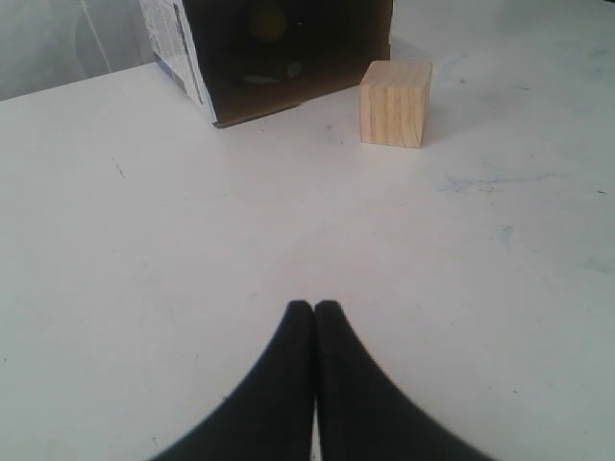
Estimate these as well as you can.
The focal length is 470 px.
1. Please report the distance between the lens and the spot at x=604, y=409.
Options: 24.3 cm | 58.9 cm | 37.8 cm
24.3 cm
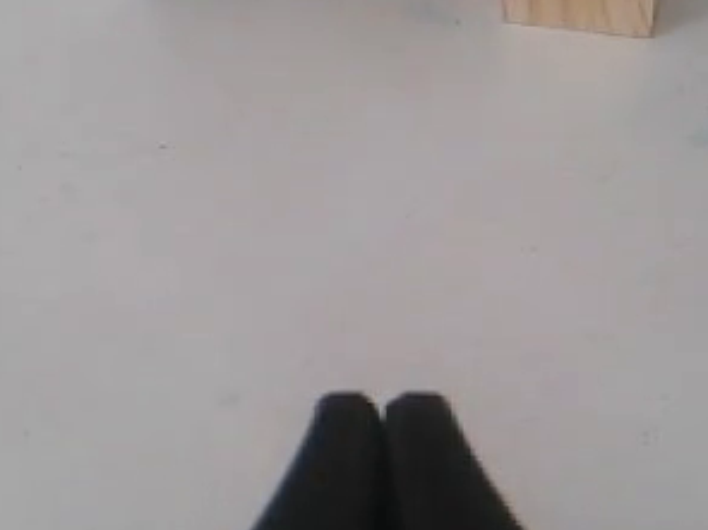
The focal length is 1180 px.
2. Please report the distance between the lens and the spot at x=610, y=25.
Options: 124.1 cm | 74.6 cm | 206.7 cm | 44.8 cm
44.8 cm
